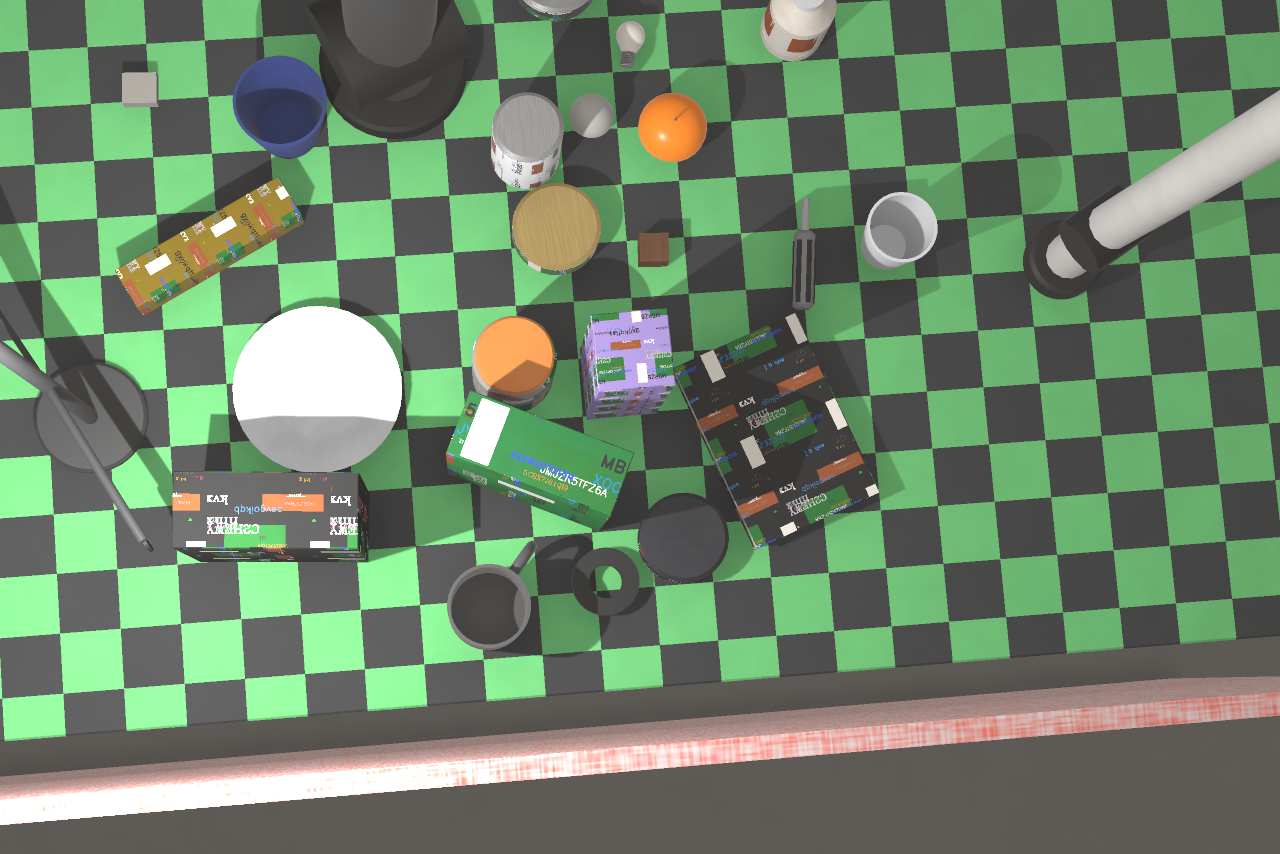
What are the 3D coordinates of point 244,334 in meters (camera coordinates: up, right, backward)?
(0.088, -0.378, -2.201)

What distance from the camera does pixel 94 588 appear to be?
7.098 ft

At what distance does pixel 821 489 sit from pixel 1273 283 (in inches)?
19.82

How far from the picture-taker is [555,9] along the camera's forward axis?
2225mm

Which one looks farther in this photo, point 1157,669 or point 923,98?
point 1157,669

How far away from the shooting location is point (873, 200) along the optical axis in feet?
7.419

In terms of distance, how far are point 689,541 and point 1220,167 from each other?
25.76 inches

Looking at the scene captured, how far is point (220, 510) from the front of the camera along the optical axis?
1.970 m

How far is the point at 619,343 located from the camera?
201.1 cm

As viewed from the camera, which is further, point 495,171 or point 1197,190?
point 495,171

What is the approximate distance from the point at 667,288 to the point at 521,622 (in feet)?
1.156

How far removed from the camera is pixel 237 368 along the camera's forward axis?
2174mm

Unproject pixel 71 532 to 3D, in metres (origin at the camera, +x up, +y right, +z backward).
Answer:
(-0.099, -0.535, -2.168)

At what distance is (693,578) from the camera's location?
7.126 feet

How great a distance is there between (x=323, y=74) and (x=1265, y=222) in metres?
0.937

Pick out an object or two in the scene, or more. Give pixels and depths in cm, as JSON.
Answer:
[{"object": "can", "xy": [683, 538], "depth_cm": 217.4}, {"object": "cup", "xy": [898, 231], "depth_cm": 225.5}]

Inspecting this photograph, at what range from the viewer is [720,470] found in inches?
87.02

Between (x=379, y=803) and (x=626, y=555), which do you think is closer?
(x=626, y=555)
